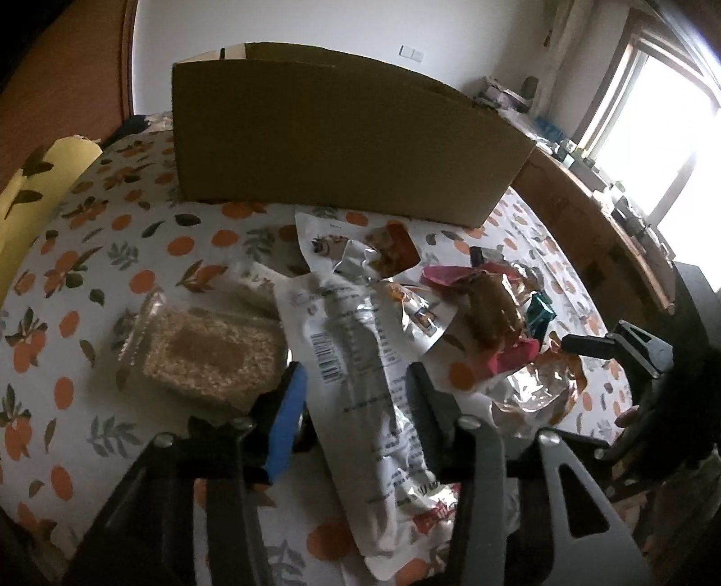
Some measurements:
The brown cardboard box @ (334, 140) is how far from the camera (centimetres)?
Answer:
18.0 cm.
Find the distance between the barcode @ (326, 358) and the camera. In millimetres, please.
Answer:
Approximately 131 mm.
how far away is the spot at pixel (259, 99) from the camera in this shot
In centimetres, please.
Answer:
I'd estimate 14.0 cm.
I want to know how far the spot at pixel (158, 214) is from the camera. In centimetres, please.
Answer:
Around 18.1 cm.
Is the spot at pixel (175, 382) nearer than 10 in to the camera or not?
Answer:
yep
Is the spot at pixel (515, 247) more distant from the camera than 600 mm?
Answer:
nope
